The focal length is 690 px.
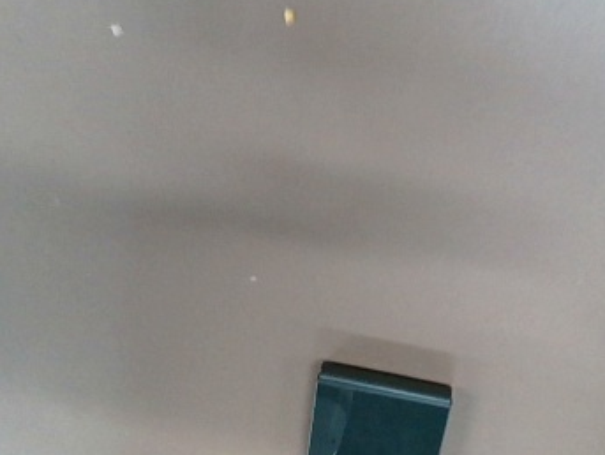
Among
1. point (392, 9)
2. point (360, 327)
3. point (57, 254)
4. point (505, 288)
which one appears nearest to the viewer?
point (392, 9)

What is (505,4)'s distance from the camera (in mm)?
285

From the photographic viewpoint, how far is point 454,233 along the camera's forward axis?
1.070 ft

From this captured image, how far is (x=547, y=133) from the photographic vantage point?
0.982ft

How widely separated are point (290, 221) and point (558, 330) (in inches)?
5.72

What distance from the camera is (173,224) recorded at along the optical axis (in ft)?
1.18

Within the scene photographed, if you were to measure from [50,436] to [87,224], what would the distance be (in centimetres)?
14.8

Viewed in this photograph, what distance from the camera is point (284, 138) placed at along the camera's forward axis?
32.9cm

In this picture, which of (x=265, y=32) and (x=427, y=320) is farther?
(x=427, y=320)

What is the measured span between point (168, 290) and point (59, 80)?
0.390ft

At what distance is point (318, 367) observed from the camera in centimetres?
37.2

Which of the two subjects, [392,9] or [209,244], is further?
[209,244]

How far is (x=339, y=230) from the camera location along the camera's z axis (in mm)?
340

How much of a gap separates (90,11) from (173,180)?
0.09m

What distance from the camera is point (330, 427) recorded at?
1.208ft

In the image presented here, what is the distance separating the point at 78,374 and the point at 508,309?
0.25 meters

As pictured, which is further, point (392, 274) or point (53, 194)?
point (53, 194)

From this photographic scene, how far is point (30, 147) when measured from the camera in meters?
0.36

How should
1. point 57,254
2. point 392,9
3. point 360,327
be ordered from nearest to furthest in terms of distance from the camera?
point 392,9 → point 360,327 → point 57,254

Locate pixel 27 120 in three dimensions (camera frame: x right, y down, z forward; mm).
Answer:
(-137, -53, 356)

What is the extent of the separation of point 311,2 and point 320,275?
0.13 meters

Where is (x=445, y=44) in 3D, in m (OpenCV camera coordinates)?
(0.063, -0.080, 0.296)

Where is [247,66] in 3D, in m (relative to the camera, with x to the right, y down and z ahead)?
(-0.025, -0.075, 0.321)
